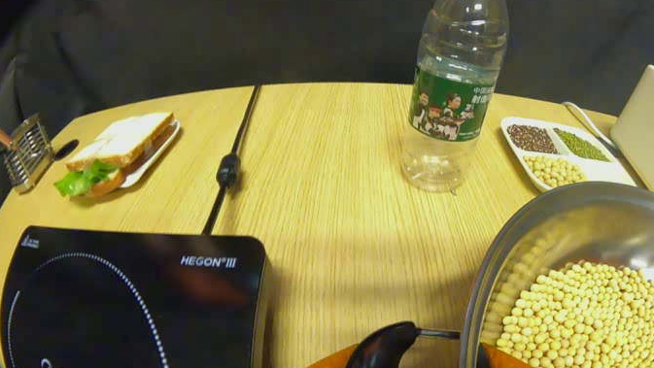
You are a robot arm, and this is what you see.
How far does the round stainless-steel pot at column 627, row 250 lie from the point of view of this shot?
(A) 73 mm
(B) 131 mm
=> (B) 131 mm
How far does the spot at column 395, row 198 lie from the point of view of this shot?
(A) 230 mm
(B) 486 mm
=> (A) 230 mm
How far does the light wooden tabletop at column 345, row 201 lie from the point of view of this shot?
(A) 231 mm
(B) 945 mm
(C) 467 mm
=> (A) 231 mm
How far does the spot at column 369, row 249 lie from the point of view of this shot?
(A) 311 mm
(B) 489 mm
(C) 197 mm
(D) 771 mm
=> (C) 197 mm
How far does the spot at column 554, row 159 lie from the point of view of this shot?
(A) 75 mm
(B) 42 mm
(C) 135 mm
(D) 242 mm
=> (D) 242 mm
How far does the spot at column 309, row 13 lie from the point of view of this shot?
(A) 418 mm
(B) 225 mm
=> (A) 418 mm
